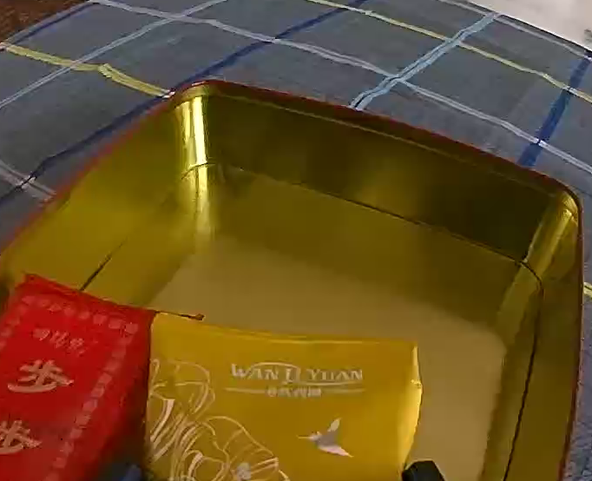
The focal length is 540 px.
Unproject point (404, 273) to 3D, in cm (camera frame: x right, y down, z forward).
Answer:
(4.5, 1.3, 21.9)

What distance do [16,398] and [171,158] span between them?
0.453ft

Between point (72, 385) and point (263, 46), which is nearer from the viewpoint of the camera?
point (72, 385)

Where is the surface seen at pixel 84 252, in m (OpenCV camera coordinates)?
(-0.082, 0.003, 0.196)

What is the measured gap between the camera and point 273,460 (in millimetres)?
104

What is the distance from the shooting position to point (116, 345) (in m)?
0.136

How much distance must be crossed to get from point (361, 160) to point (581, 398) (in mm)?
134

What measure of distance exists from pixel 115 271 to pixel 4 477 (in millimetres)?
116

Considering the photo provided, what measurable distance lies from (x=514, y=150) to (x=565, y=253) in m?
0.132

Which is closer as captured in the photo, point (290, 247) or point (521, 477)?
point (521, 477)

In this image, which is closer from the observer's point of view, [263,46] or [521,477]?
[521,477]

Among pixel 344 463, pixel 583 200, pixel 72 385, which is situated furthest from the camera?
pixel 583 200

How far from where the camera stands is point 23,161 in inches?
10.74

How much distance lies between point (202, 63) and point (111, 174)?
18.7cm

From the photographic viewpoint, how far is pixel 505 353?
0.632ft

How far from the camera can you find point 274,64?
356 millimetres

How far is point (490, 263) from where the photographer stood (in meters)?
0.224

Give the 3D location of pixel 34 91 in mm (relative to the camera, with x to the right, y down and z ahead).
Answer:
(-181, -111, 335)

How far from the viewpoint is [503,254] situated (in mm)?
224

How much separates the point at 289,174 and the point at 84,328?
136 mm

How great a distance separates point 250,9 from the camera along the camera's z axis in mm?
440

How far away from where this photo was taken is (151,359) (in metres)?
0.130

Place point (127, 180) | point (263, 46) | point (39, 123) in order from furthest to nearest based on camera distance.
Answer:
point (263, 46)
point (39, 123)
point (127, 180)
